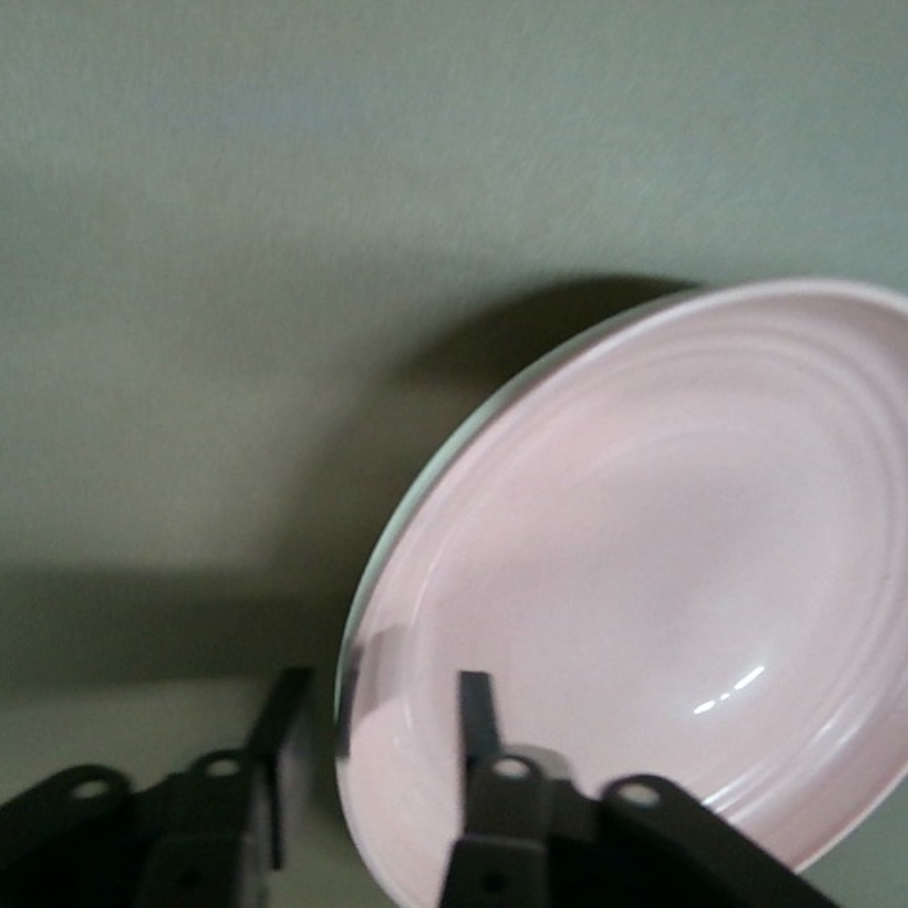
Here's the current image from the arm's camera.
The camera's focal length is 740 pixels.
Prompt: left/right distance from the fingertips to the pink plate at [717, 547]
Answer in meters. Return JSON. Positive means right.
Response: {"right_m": 0.085}

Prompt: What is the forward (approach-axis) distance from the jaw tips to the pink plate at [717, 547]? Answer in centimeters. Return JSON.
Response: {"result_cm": 3.0}

